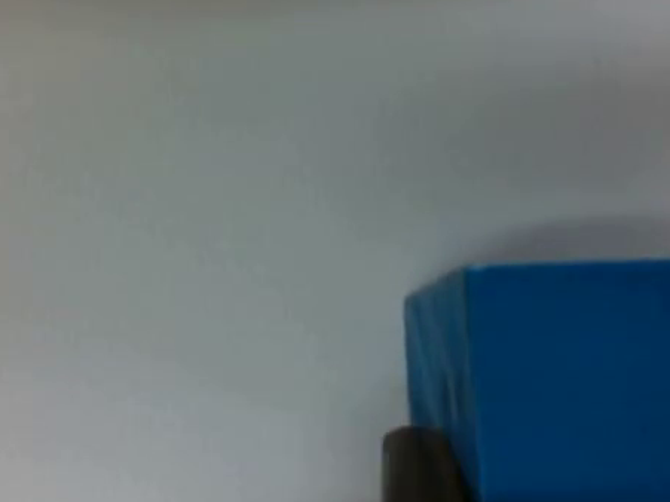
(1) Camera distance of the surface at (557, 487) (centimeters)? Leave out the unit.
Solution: 9.8
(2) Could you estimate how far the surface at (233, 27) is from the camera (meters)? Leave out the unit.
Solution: 0.156
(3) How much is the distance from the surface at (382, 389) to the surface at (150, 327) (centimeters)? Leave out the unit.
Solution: 4.0
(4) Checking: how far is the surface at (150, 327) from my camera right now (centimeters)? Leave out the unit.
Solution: 14.9
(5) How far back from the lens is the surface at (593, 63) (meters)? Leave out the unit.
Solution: 0.162
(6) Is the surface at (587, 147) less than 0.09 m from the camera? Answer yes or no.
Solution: no
